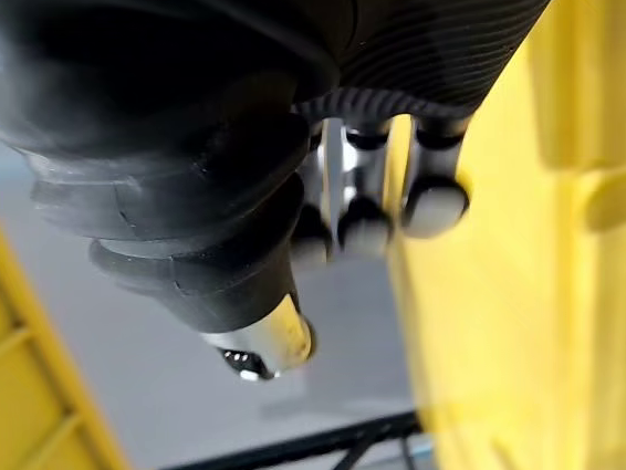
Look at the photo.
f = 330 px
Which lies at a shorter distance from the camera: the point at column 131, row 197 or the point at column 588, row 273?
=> the point at column 131, row 197
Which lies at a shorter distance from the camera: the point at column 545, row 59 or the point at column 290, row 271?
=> the point at column 290, row 271
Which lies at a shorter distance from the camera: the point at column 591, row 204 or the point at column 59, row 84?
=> the point at column 59, row 84
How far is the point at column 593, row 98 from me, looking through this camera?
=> 11.8 centimetres
